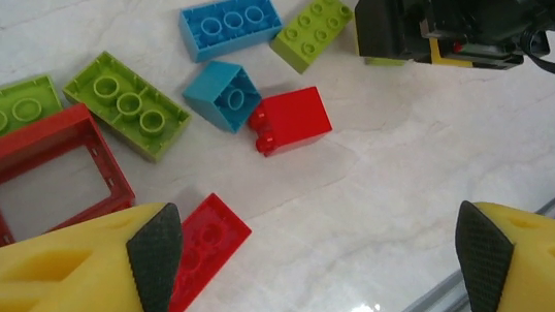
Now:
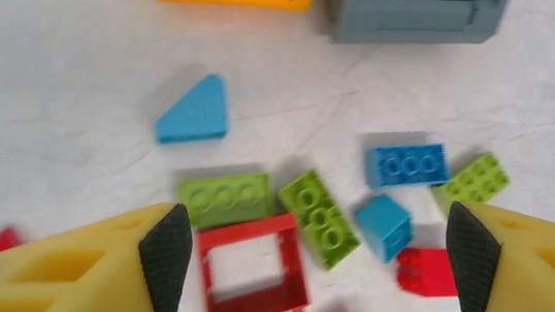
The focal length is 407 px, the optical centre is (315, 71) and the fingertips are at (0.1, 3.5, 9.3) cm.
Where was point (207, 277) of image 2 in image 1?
[0, 220]
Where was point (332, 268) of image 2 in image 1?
[165, 154]
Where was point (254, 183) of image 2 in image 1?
[34, 93]
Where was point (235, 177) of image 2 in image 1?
[2, 91]
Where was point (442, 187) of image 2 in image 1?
[278, 36]
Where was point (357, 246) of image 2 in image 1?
[188, 120]
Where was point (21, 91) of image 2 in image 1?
out of view
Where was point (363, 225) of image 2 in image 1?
[193, 99]
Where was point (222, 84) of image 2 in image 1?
out of view
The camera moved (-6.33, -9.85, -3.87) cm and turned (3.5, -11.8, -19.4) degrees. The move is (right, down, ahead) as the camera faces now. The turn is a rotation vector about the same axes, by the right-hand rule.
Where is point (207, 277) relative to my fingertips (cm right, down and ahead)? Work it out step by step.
Match in image 1: (0, 220)
Lens distortion: small
With the camera's turn undone = (0, 220) rotated by (-3.5, 11.8, 19.4) degrees = (82, 139)
Parallax in y = 139 − 277 = -138 px
Pixels from centre = 139 − 71 = 68 px
Depth = (focal length × move down − pixels from centre × move ahead) ÷ parallax = (407 × (-9.85) − 68 × (-3.87)) ÷ (-138) = (-4008.95 − (-263.16)) ÷ (-138) = -3745.79 ÷ (-138) = 27.1 cm
Right of the camera ≈ -7.3 cm
Down from the camera ≈ 13.8 cm
From the fingertips = (right, down, depth) − fingertips = (-7.3, 13.8, 27.1) − (0.1, 3.5, 9.3) = (-7.4, 10.3, 17.8) cm
Would the fingertips close on that exact spot? no
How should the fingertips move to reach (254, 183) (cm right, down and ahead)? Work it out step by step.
Match in image 1: (34, 93)
Lens distortion: small
With the camera's turn undone = (34, 93) rotated by (-3.5, 11.8, 19.4) degrees = (146, 43)
Parallax in y = 43 − 183 = -140 px
Pixels from centre = 43 − 71 = -28 px
Depth = (focal length × move down − pixels from centre × move ahead) ÷ parallax = (407 × (-9.85) − (-28) × (-3.87)) ÷ (-140) = (-4008.95 − 108.36) ÷ (-140) = -4117.31 ÷ (-140) = 29.4 cm
Right of the camera = (x − centre x) × depth ÷ focal length = (254 − 315) × 29.4 ÷ 407 = -4.4 cm
Down from the camera = (y − centre y) × depth ÷ focal length = (183 − 71) × 29.4 ÷ 407 = 8.1 cm
From the fingertips = (right, down, depth) − fingertips = (-4.4, 8.1, 29.4) − (0.1, 3.5, 9.3) = (-4.5, 4.6, 20.1) cm
Would the fingertips close on that exact spot? no
